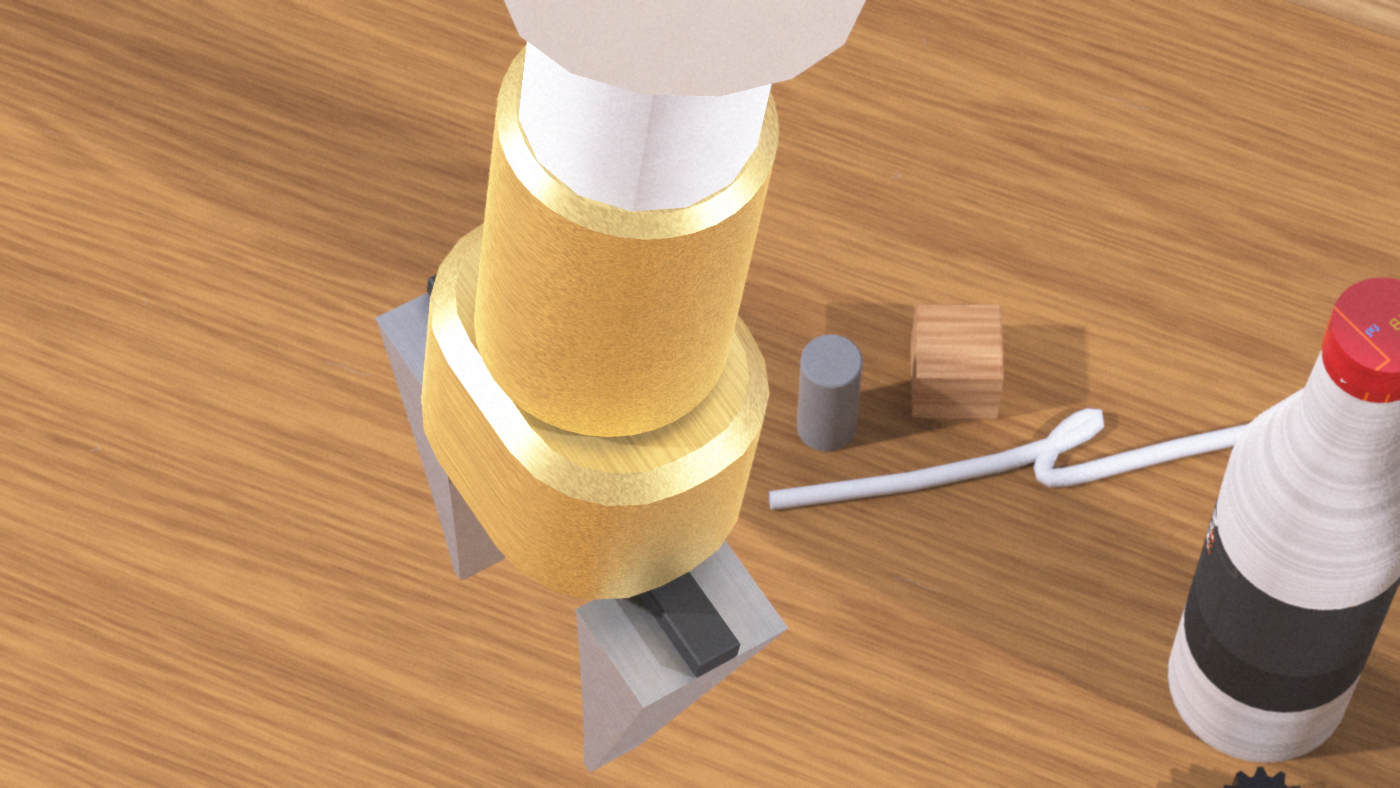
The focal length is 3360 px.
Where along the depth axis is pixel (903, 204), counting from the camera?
47.4 inches.
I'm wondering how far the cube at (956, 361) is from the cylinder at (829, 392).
2.0 inches.
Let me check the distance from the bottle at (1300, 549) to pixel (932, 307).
8.3 inches.
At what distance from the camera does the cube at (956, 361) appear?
44.8 inches.
